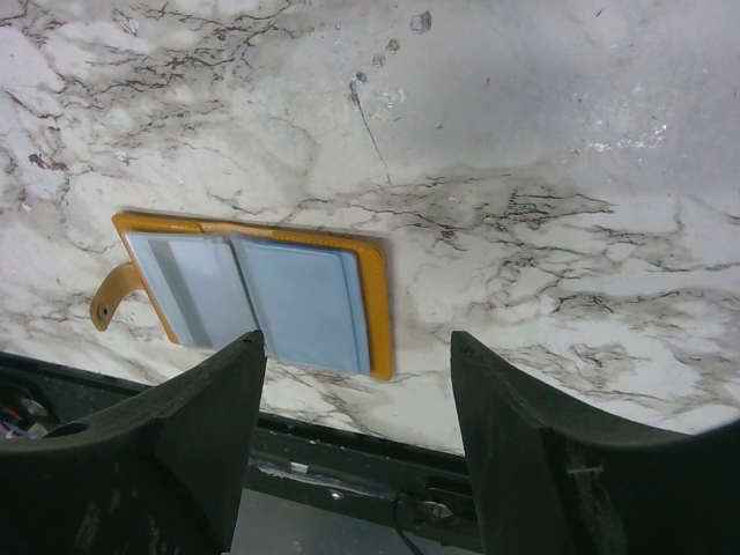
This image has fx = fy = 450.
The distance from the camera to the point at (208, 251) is 246 mm.
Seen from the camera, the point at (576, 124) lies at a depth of 162 mm.
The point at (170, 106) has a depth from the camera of 204 mm.
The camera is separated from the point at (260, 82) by 185 mm.
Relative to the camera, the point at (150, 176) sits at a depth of 235 mm.
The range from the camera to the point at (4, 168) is 262 mm.
